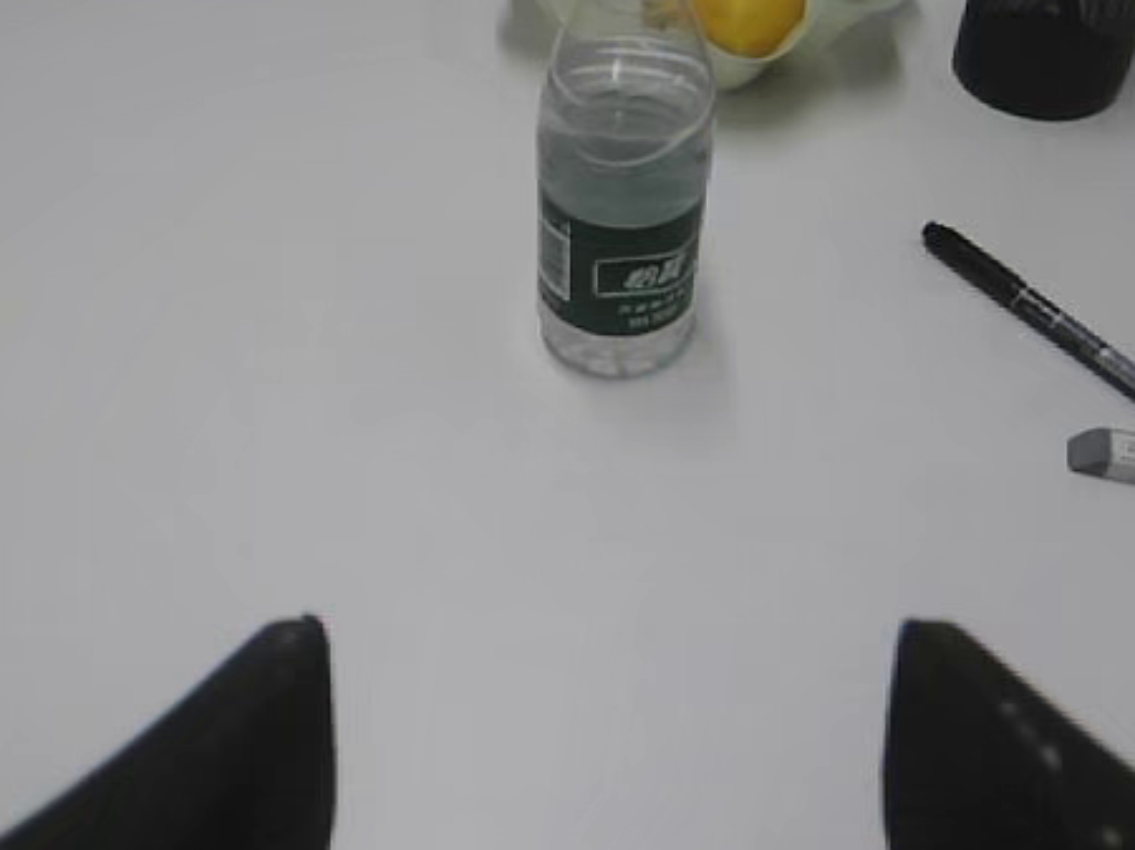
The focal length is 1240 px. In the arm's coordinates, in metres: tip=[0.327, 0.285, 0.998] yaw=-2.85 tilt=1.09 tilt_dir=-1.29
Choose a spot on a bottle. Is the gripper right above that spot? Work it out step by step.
Bottle: at (629, 145)
Spot straight below the gripper: below the picture
Gap right in the picture ≈ 0.015 m
Gap up in the picture ≈ 0.254 m
Picture right, in the arm's axes = (cos(yaw), sin(yaw)) = (cos(-2.85), sin(-2.85)) = (-0.958, -0.287)
Picture up, in the arm's axes = (-sin(yaw), cos(yaw)) = (0.287, -0.958)
Move = gap right · picture right + gap up · picture up = 0.015 · (-0.958, -0.287) + 0.254 · (0.287, -0.958) = (0.059, -0.248) m
New position = tip + move = (0.327, 0.285) + (0.059, -0.248) = (0.386, 0.037) m
Length of the move = √(0.059² + (-0.248)²) = 0.255 m
Lined up (within 0.02 m)? 0.255 ≥ 0.02, so no
